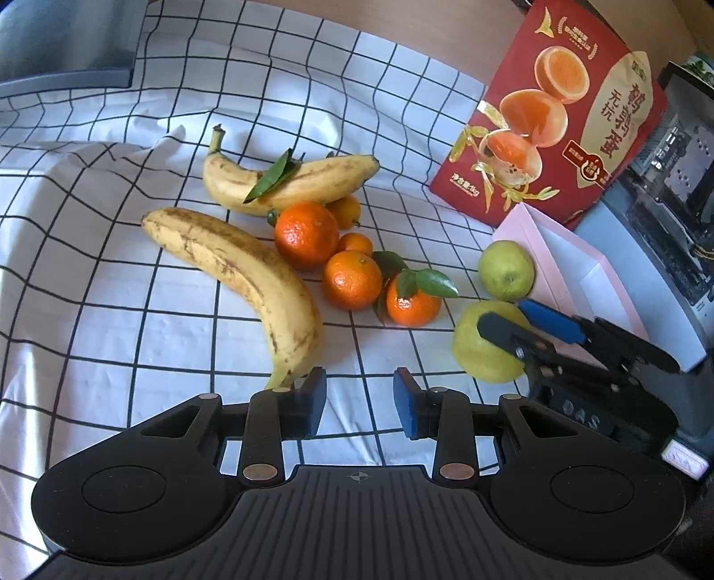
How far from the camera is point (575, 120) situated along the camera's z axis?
1.005ft

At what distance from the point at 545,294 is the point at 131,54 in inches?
16.77

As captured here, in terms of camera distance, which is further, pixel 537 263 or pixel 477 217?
pixel 477 217

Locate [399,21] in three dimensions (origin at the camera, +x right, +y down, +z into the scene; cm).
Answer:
(4.9, -32.5, 29.7)

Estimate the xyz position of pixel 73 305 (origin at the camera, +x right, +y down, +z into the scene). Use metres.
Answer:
(-0.183, 0.007, 0.157)

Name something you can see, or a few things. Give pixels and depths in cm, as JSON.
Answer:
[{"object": "banana", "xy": [250, 271], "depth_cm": 19.4}, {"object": "checked cloth", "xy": [134, 321], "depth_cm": 17.3}, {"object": "pear", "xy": [478, 357], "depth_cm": 21.7}]

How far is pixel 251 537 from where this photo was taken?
0.043 meters

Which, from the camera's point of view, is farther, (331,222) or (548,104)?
(548,104)

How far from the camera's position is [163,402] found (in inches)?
6.00

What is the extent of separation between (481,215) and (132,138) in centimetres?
42.9

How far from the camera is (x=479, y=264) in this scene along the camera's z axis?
0.316m

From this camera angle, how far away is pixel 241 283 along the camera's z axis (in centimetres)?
19.7

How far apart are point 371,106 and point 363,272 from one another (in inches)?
10.07

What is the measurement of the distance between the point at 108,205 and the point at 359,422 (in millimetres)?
247

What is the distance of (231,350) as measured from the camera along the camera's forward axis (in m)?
0.190

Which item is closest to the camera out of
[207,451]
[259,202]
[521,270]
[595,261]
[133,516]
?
[133,516]

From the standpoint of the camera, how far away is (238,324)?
20.3 centimetres

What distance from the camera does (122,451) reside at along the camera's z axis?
5.7cm
